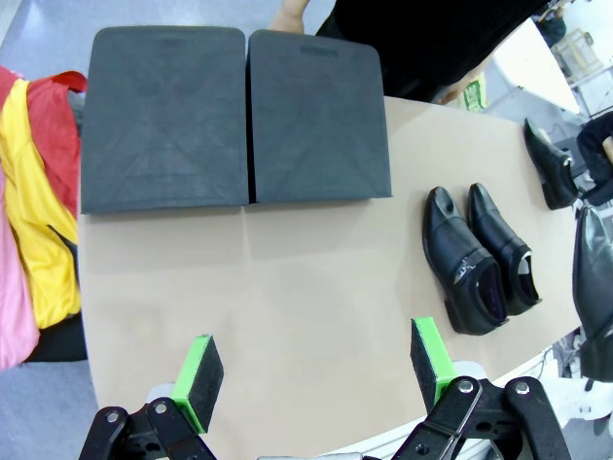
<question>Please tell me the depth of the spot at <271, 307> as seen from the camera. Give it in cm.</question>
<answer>48.1 centimeters</answer>
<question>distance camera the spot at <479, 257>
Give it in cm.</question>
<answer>53.1 centimeters</answer>
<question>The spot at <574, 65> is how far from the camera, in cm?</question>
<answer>239.2 centimeters</answer>
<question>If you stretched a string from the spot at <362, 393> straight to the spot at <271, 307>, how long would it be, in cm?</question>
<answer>19.5 centimeters</answer>
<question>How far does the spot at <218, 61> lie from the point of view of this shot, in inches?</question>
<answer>16.7 inches</answer>
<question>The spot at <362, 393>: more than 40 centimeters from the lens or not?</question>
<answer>Yes</answer>
